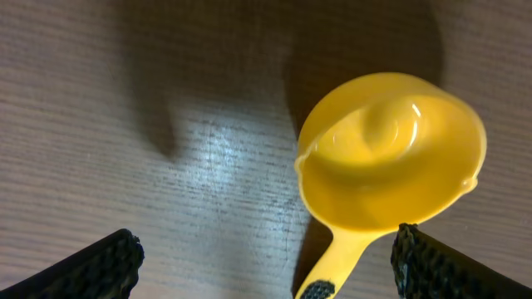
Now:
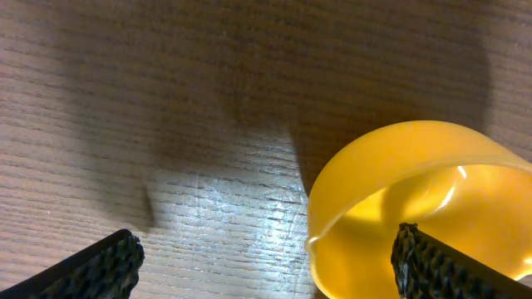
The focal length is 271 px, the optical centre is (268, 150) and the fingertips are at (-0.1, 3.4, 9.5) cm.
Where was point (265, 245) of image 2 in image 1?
[263, 187]
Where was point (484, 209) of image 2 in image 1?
[437, 150]
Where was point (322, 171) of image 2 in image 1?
[308, 116]
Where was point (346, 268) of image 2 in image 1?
[329, 200]
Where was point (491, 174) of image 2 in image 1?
[438, 113]
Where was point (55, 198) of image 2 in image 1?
[96, 142]
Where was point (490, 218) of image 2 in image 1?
[441, 156]
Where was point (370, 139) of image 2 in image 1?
[344, 86]
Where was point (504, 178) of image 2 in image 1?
[447, 117]
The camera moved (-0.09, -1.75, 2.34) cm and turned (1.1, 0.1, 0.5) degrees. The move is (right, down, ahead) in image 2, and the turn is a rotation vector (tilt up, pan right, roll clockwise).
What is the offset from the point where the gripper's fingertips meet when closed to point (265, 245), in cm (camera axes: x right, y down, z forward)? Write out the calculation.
In image 1: (263, 187)
Lens distortion: small
With the camera's turn undone = (263, 187) rotated by (-1.1, -0.1, -0.5) degrees = (263, 192)
Shift in y = 192 - 245 = -53 px
Pixels from centre = 192 - 150 = 42 px
Depth = (focal length * move down - pixels from centre * move ahead) / shift = (271 * (-1.75) - 42 * 2.34) / (-53) = (-474.25 - 98.28) / (-53) = -572.53 / (-53) = 10.8 cm
Right of the camera = (x - centre x) * depth / focal length = (265 - 268) * 10.8 / 271 = -0.1 cm
Down from the camera = (y - centre y) * depth / focal length = (245 - 150) * 10.8 / 271 = 3.8 cm
Offset = (right, down, depth) - fingertips = (-0.1, 3.8, 10.8) - (-0.1, 3.4, 9.5) = (0.0, 0.4, 1.3) cm
Between the fingers? maybe
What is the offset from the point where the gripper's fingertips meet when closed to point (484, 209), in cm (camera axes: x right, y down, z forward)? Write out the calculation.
In image 1: (437, 150)
Lens distortion: small
With the camera's turn undone = (437, 150) rotated by (-1.1, -0.1, -0.5) degrees = (436, 154)
Shift in y = 154 - 209 = -55 px
Pixels from centre = 154 - 150 = 4 px
Depth = (focal length * move down - pixels from centre * move ahead) / shift = (271 * (-1.75) - 4 * 2.34) / (-55) = (-474.25 - 9.36) / (-55) = -483.61 / (-55) = 8.8 cm
Right of the camera = (x - centre x) * depth / focal length = (484 - 268) * 8.8 / 271 = 7.0 cm
Down from the camera = (y - centre y) * depth / focal length = (209 - 150) * 8.8 / 271 = 1.9 cm
Offset = (right, down, depth) - fingertips = (7.0, 1.9, 8.8) - (-0.1, 3.4, 9.5) = (7.1, -1.5, -0.7) cm
Between the fingers? no
